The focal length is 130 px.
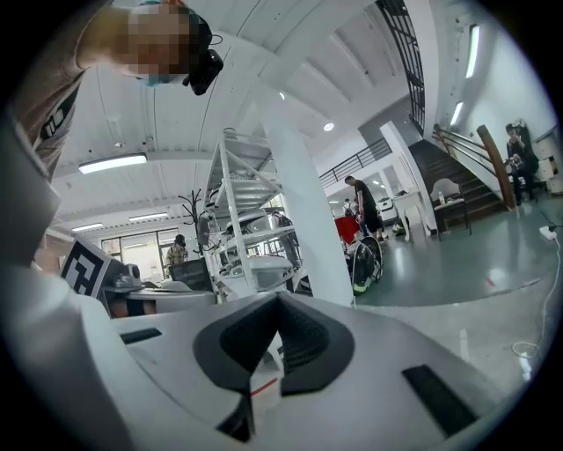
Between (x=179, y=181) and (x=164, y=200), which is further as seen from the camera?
(x=164, y=200)

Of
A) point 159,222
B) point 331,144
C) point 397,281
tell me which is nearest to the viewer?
point 397,281

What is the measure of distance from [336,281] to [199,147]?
2.60 m

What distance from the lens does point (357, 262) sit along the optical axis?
90.2 cm

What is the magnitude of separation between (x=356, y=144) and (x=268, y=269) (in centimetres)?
639.2

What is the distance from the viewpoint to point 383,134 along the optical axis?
3.64 meters

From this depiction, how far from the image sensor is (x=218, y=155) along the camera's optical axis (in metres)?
1.02

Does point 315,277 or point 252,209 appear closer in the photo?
point 315,277

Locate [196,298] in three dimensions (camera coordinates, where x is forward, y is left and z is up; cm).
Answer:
(11.7, 8.9, -7.8)

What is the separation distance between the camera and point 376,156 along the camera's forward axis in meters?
4.24

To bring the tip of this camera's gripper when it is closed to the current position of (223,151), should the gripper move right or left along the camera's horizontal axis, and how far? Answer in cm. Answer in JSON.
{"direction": "left", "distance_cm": 39.2}

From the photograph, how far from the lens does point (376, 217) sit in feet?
7.31

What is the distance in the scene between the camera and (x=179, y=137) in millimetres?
1483

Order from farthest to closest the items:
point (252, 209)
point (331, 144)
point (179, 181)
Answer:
1. point (331, 144)
2. point (179, 181)
3. point (252, 209)

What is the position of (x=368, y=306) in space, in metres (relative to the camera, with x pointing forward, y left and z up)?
(0.717, -0.591, -0.557)

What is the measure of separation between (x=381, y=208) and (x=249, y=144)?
4677 millimetres

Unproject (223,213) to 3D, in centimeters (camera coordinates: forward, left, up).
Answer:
(141.8, 63.7, 12.3)

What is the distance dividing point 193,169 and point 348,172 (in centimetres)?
577.8

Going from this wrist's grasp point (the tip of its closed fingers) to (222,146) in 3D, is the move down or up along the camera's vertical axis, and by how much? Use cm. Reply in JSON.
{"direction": "up", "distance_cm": 61.5}

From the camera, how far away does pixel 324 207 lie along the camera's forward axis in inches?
36.85

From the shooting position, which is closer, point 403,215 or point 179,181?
point 403,215

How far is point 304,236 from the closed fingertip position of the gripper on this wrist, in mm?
823

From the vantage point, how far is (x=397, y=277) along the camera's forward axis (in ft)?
2.87

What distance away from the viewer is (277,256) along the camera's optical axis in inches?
39.65

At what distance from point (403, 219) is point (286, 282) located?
2105 mm

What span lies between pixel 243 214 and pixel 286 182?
472 mm

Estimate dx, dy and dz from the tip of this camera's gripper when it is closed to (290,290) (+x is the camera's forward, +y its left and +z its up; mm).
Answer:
(744, -75, -395)
